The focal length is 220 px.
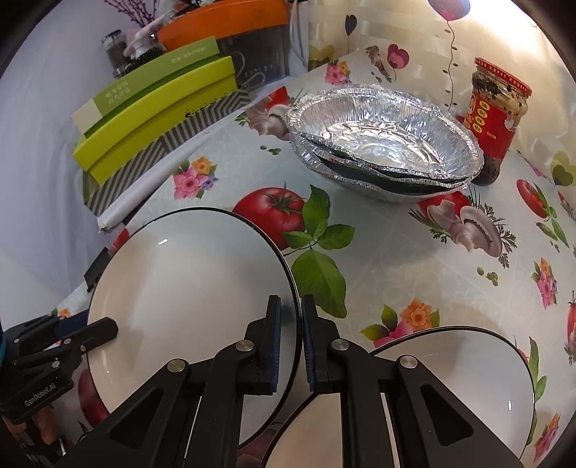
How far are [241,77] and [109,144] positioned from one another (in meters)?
0.283

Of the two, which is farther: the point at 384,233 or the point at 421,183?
the point at 384,233

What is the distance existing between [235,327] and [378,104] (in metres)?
0.272

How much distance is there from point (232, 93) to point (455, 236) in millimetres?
373

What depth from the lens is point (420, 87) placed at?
25.4 cm

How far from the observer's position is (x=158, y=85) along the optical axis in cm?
21.4

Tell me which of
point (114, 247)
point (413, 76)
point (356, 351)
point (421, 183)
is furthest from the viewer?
point (413, 76)

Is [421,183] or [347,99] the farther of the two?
[347,99]

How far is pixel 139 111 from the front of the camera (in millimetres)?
210

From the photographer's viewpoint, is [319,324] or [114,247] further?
[114,247]

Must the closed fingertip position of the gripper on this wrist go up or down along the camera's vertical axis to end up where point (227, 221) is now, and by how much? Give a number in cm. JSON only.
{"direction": "up", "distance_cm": 5.2}

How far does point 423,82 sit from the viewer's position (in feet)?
0.787

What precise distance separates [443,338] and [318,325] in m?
0.067

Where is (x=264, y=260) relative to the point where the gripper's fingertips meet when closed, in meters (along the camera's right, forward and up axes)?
(-0.015, 0.001, 0.027)

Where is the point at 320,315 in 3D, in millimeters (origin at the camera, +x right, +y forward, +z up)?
(21, 134, -45)

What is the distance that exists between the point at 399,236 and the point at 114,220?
342 mm

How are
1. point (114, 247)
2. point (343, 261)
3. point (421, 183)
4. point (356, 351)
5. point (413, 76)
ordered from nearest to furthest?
point (356, 351), point (421, 183), point (343, 261), point (114, 247), point (413, 76)

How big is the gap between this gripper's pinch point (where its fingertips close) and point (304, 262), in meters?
0.037

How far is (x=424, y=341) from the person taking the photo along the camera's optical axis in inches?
3.39

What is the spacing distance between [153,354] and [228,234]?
0.109m

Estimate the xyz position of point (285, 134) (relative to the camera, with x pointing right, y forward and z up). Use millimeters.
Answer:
(-2, 240, 130)

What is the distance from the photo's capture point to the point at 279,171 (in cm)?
20.9

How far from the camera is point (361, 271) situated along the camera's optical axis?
14.5cm

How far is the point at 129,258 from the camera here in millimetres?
150

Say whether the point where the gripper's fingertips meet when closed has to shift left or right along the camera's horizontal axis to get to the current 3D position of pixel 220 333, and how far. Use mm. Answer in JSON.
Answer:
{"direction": "left", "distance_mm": 46}

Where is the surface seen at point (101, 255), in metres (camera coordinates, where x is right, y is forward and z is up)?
(-0.220, 0.194, -0.013)

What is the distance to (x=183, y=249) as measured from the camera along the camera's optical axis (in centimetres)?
15.9
